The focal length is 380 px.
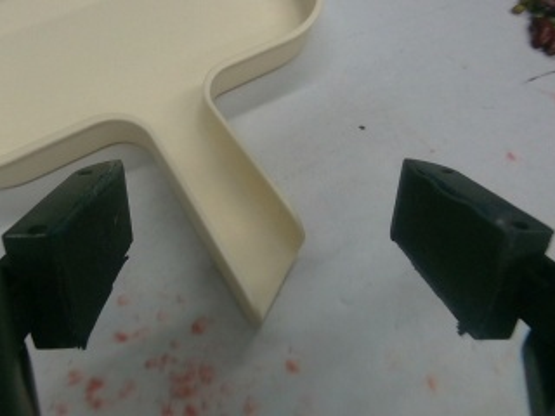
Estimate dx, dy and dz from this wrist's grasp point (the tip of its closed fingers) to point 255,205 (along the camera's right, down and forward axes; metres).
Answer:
(-0.003, 0.004, 0.034)

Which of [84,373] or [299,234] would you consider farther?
[299,234]

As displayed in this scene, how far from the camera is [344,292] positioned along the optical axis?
0.443 ft

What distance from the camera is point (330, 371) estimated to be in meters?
0.12

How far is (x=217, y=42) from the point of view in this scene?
16.9 centimetres

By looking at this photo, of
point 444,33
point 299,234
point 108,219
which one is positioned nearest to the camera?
point 108,219

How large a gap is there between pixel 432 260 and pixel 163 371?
86mm

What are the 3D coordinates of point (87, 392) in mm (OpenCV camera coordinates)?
(-58, 57, 110)

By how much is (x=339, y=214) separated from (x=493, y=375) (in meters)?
0.07

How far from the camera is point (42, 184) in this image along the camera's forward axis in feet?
0.42

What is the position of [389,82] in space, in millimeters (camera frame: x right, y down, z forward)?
(50, -57, 175)

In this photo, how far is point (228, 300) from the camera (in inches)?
5.01

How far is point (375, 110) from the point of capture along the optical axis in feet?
0.55

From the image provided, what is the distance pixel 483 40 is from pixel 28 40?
0.698ft

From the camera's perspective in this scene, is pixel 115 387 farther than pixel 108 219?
Yes

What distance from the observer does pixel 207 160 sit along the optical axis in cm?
14.6

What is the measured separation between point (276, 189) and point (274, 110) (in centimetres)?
3.8

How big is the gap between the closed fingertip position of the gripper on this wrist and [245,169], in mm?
41

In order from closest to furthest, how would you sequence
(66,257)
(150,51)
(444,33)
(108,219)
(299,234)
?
1. (66,257)
2. (108,219)
3. (299,234)
4. (150,51)
5. (444,33)

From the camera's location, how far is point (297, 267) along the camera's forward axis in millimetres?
136

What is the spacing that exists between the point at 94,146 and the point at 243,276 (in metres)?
0.07

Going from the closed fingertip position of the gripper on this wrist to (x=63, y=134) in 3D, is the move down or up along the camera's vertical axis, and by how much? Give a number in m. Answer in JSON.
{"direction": "up", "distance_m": 0.021}

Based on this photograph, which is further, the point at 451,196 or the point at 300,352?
the point at 300,352

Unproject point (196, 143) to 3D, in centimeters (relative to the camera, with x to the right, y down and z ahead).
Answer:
(-3.2, -2.6, 14.8)

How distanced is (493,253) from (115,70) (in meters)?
0.15

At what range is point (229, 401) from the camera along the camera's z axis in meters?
0.12

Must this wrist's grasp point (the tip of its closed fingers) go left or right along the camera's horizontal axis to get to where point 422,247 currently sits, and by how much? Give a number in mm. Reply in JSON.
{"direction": "right", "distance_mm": 41}
